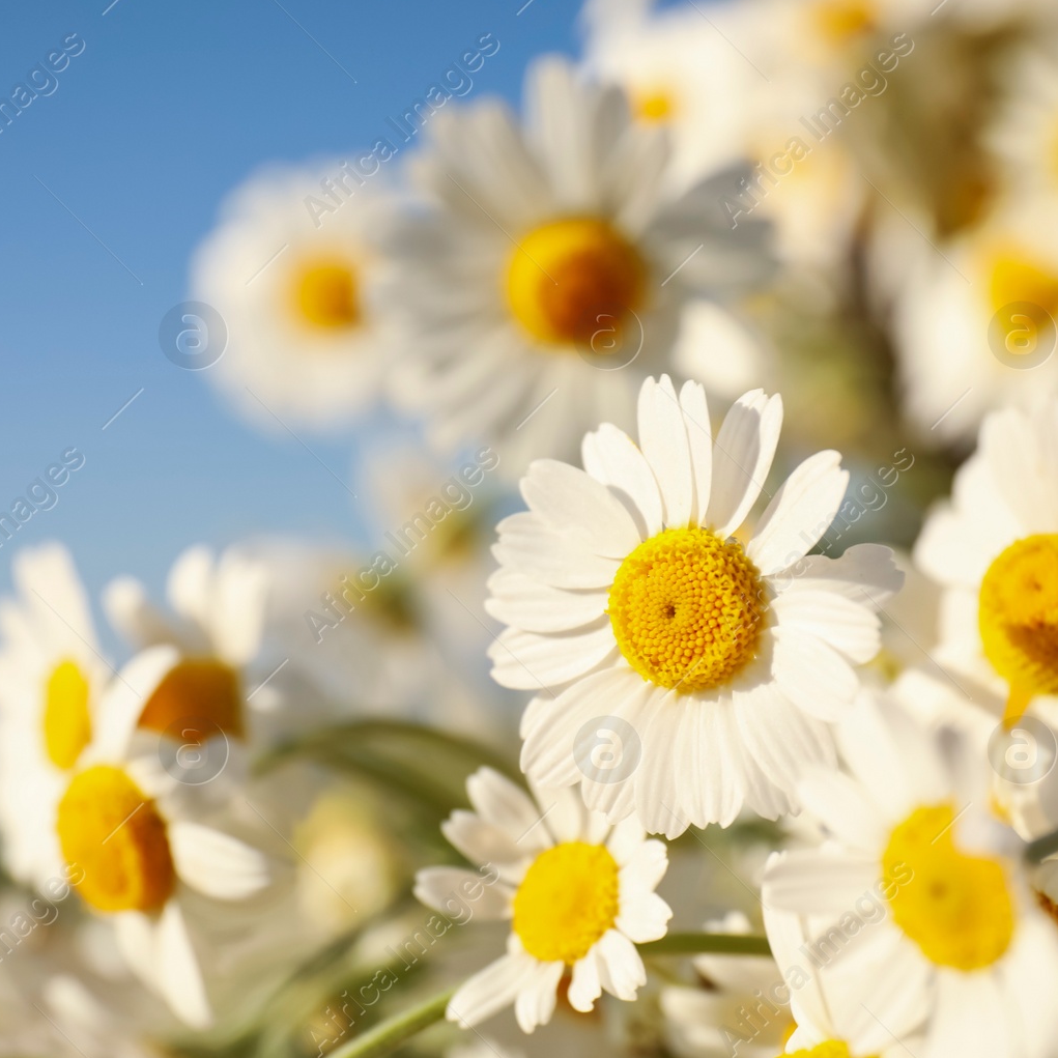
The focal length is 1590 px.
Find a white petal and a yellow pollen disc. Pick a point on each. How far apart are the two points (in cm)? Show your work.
White petal: at (666, 449), depth ≈ 12.0 cm
Yellow pollen disc: at (1056, 616), depth ≈ 12.1 cm
Offset across the image ≈ 3.2 cm
Depth offset = 12.1 − 12.0 = 0.1 cm
Total distance = √(offset across the image² + depth offset²) = √(3.2² + 0.1²) = 3.2 cm
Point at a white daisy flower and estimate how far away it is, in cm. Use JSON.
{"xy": [683, 615], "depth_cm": 11.8}
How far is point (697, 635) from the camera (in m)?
0.118
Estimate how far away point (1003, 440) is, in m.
0.122
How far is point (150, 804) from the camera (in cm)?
15.4
